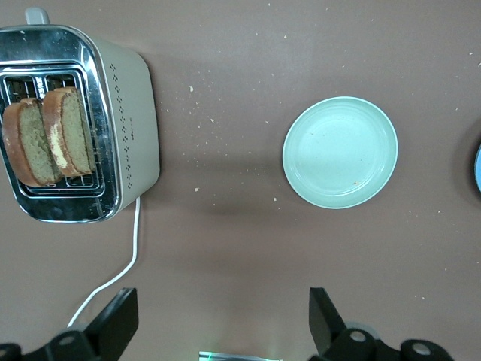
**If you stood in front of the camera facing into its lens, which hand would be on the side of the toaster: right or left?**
Right.

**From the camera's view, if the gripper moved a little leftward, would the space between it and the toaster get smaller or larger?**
Smaller.

